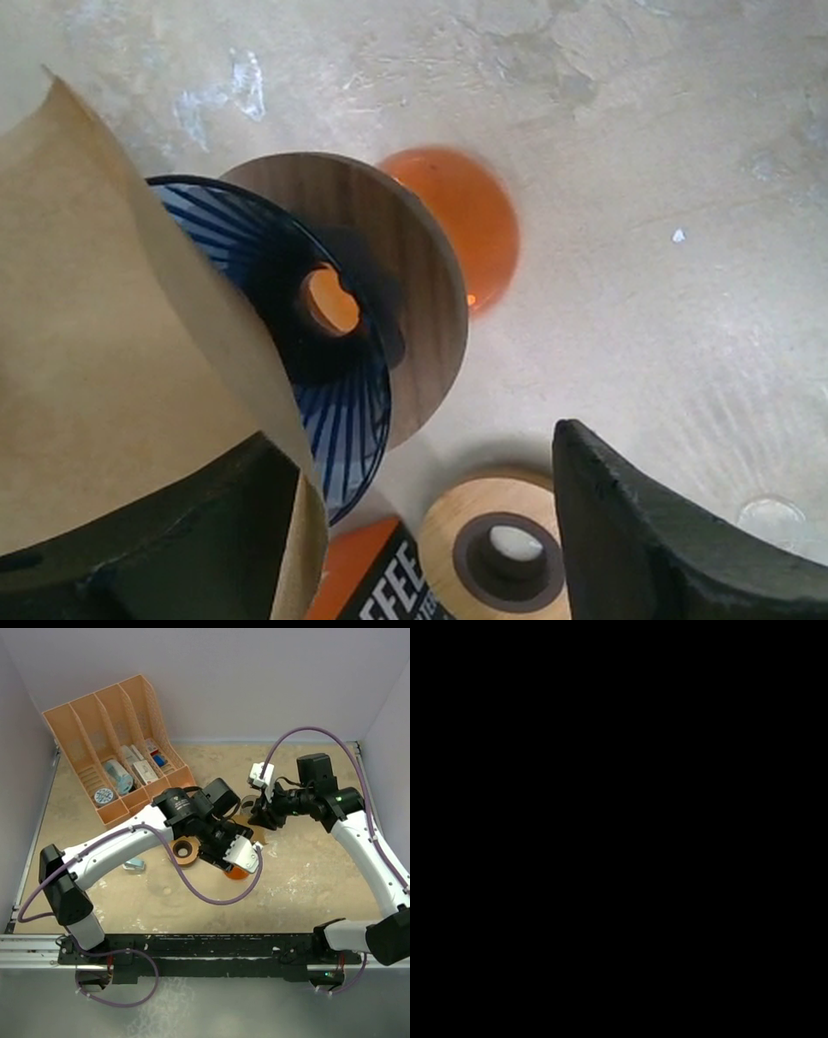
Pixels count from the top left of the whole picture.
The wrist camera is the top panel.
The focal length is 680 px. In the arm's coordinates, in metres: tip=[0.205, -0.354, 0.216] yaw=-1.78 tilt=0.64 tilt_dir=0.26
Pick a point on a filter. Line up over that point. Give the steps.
Filter: at (54, 338)
Spot straight below the gripper: (573, 273)
Offset right in the picture ~ -0.060 m
Offset up in the picture ~ 0.027 m (as if seen from straight overhead; perspective puts the point's pixel below the landing spot)
Picture right, in the arm's axes = (cos(yaw), sin(yaw)) = (cos(-1.78), sin(-1.78)) = (-0.208, -0.978)
Picture up, in the arm's axes = (-sin(yaw), cos(yaw)) = (0.978, -0.208)
Move = offset right * picture right + offset up * picture up = -0.060 * (-0.208, -0.978) + 0.027 * (0.978, -0.208) = (0.039, 0.053) m
Goal = tip + move = (0.205, -0.354) + (0.039, 0.053) = (0.244, -0.301) m
Length of the move = sqrt(0.039**2 + 0.053**2) = 0.066 m
Already lined up (within 0.02 m)? 0.066 >= 0.02, so no
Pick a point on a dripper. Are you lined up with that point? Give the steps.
Dripper: at (323, 353)
Spot straight below the gripper: (573, 273)
Offset right in the picture ~ -0.063 m
Offset up in the picture ~ -0.007 m
Picture right, in the arm's axes = (cos(yaw), sin(yaw)) = (cos(-1.78), sin(-1.78)) = (-0.208, -0.978)
Picture up, in the arm's axes = (-sin(yaw), cos(yaw)) = (0.978, -0.208)
Move = offset right * picture right + offset up * picture up = -0.063 * (-0.208, -0.978) + (-0.007) * (0.978, -0.208) = (0.006, 0.063) m
Goal = tip + move = (0.205, -0.354) + (0.006, 0.063) = (0.211, -0.291) m
Length of the move = sqrt(0.006**2 + 0.063**2) = 0.063 m
Lined up (within 0.02 m)? 0.063 >= 0.02, so no
